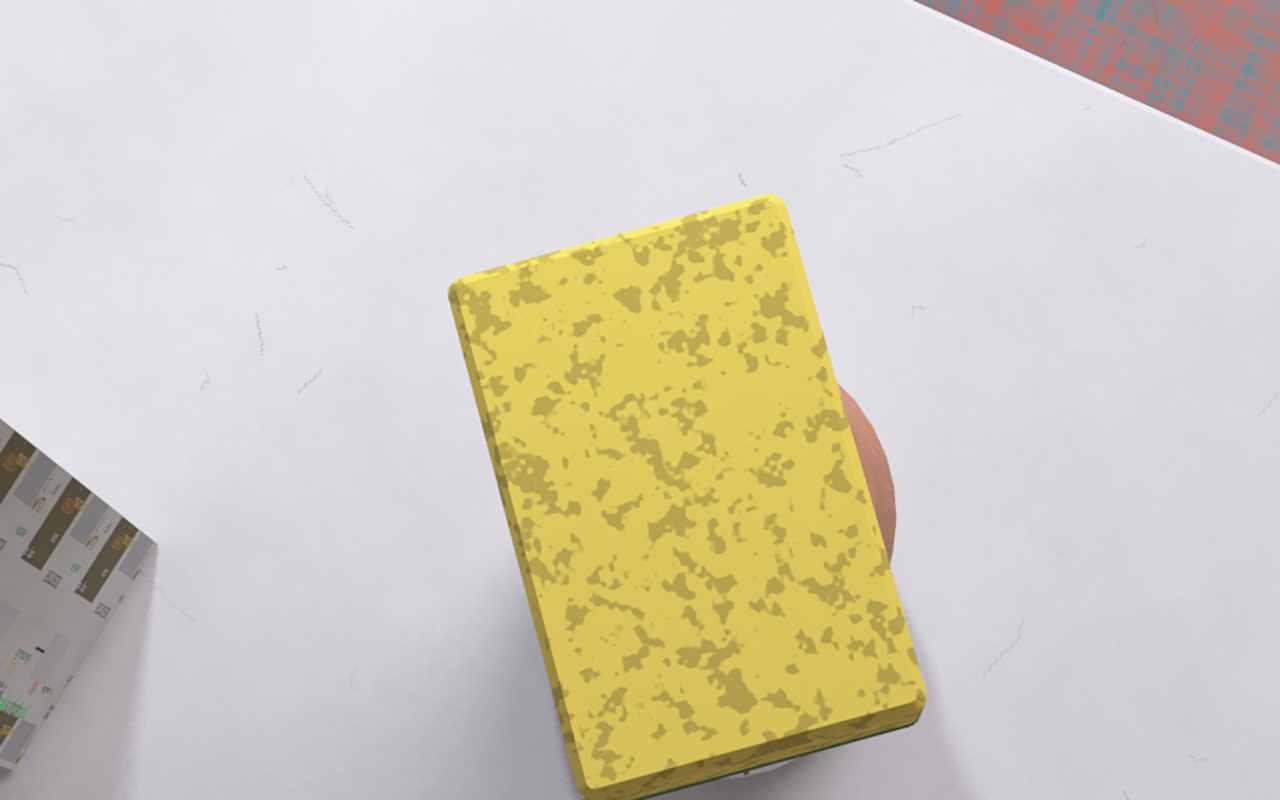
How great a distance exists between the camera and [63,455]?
0.788 metres

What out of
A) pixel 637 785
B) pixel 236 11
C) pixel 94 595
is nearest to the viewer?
pixel 637 785

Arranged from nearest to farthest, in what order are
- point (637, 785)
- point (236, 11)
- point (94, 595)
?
point (637, 785), point (94, 595), point (236, 11)

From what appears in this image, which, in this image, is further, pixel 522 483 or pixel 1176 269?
pixel 1176 269

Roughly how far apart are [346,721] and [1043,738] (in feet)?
0.557

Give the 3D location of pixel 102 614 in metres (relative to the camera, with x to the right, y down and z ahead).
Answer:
(-0.131, 0.052, 0.769)

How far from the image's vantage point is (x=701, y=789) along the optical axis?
76.4cm

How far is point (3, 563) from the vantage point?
26.62 inches

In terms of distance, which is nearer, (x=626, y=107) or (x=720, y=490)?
(x=720, y=490)

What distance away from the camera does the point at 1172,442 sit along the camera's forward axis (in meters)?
0.776

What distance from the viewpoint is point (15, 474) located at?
25.65 inches

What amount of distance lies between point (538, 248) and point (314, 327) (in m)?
0.060

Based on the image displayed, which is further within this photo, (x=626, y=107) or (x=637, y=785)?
(x=626, y=107)

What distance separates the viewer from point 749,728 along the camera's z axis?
59.2 cm

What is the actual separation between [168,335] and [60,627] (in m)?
0.088

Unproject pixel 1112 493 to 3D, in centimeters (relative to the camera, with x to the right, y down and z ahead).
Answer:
(11.6, 2.3, 77.4)

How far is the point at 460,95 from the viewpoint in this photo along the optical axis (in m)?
0.802

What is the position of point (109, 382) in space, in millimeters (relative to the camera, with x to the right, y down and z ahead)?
(-133, -4, 791)

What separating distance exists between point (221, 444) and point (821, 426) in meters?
0.230

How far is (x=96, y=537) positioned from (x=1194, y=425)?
268 millimetres

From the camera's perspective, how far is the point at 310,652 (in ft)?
2.544

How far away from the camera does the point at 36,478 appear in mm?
666

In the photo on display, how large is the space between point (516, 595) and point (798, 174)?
0.128 m
